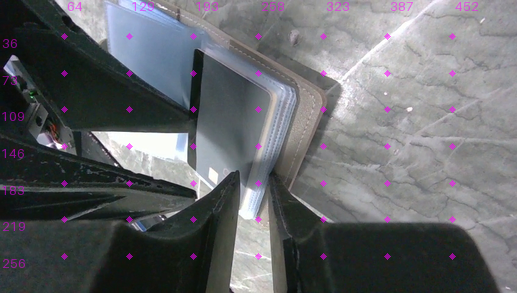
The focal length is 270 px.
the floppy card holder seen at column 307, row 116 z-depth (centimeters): 12.1
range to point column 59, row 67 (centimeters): 12.4
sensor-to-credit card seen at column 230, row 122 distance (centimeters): 14.4
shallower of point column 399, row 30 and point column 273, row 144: point column 399, row 30
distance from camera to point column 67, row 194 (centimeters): 10.7
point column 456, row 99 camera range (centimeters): 8.8
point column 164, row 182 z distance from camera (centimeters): 12.8
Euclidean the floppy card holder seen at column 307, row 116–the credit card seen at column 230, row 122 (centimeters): 4.4
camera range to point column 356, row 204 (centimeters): 12.8
